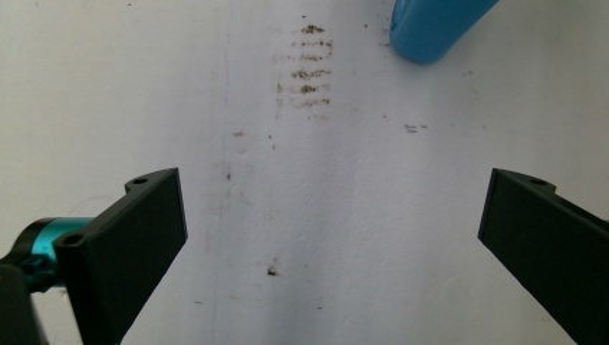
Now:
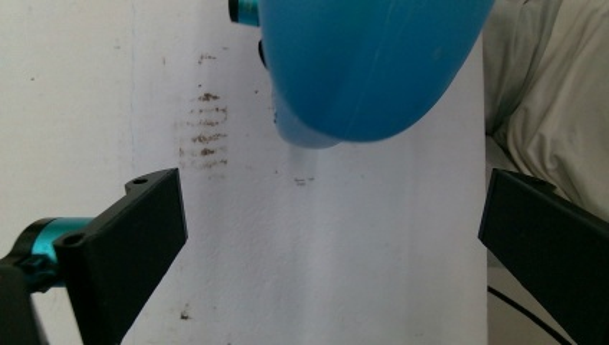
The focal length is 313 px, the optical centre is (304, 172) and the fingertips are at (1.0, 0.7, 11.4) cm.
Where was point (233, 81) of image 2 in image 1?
[341, 13]
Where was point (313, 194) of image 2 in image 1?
[426, 144]
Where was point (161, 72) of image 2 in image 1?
[262, 2]
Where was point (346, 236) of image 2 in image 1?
[462, 194]
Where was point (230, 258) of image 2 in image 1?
[326, 209]
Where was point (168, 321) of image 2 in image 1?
[254, 276]
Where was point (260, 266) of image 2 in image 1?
[360, 222]
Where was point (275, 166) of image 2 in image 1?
[383, 109]
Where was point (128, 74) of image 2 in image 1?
[227, 3]
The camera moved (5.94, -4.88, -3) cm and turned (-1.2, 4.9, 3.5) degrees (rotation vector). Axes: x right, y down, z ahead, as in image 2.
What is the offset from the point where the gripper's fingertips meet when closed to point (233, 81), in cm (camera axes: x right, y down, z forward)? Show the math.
Same point in image 1: (341, 13)
Lens distortion: small
Corrected for the turn = (341, 13) rotated by (1.2, -4.9, -3.5) degrees = (304, 4)
Shift in y = 4 - 81 = -77 px
Pixels from centre = 4 - 172 = -168 px
Depth = (focal length × move down - pixels from centre × move ahead) / shift = (313 × (-4.88) - (-168) × (-3)) / (-77) = (-1527.44 - 504) / (-77) = -2031.44 / (-77) = 26.4 cm
Right of the camera = (x - centre x) × depth / focal length = (233 - 304) × 26.4 / 313 = -6.0 cm
Down from the camera = (y - centre y) × depth / focal length = (81 - 172) × 26.4 / 313 = -7.7 cm
From the fingertips = (right, down, depth) - fingertips = (-6.0, -7.7, 26.4) - (1.0, 0.7, 11.4) = (-7.0, -8.4, 15.0) cm
If I closed now, would that point be between the fingertips? no
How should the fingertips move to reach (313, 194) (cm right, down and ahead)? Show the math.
Same point in image 1: (426, 144)
Lens distortion: small
Corrected for the turn = (426, 144) rotated by (1.2, -4.9, -3.5) degrees = (394, 132)
Shift in x = 394 - 313 = 81 px
Pixels from centre = 394 - 304 = 90 px
Depth = (focal length × move right - pixels from centre × move ahead) / shift = (313 × 5.94 - 90 × (-3)) / 81 = (1859.22 - (-270)) / 81 = 2129.22 / 81 = 26.3 cm
Right of the camera = (x - centre x) × depth / focal length = (313 - 304) × 26.3 / 313 = 0.8 cm
Down from the camera = (y - centre y) × depth / focal length = (194 - 172) × 26.3 / 313 = 1.8 cm
From the fingertips = (right, down, depth) - fingertips = (0.8, 1.8, 26.3) - (1.0, 0.7, 11.4) = (-0.2, 1.1, 14.9) cm
If I closed now, would that point be between the fingertips? no
